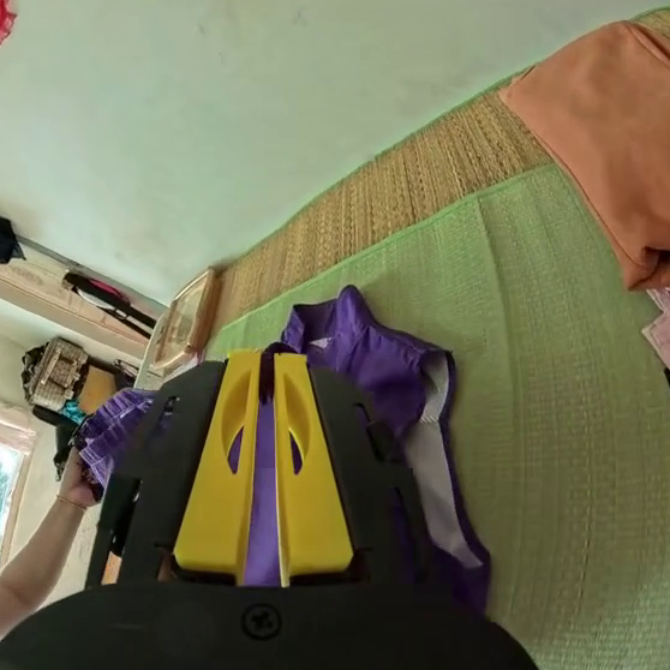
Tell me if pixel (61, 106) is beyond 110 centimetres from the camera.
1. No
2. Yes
1.
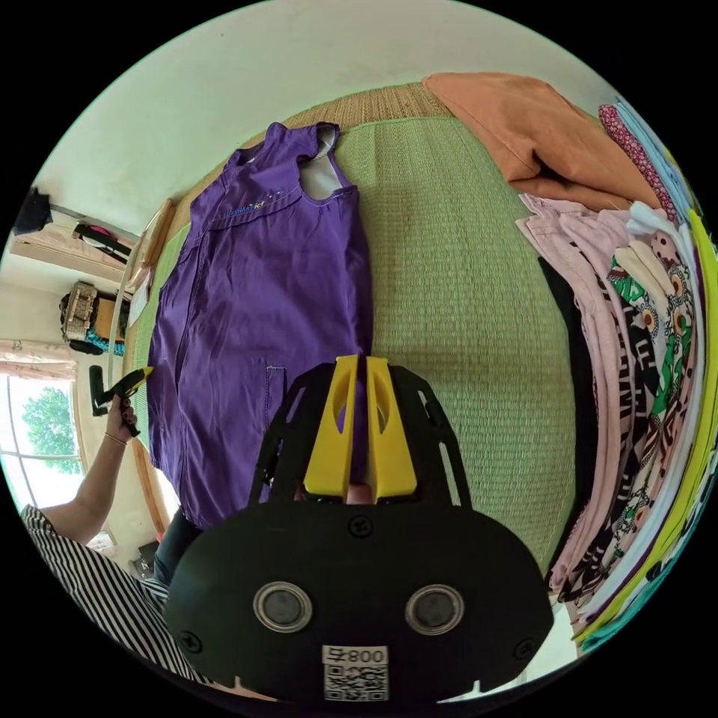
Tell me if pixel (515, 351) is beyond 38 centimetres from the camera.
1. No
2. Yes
1.
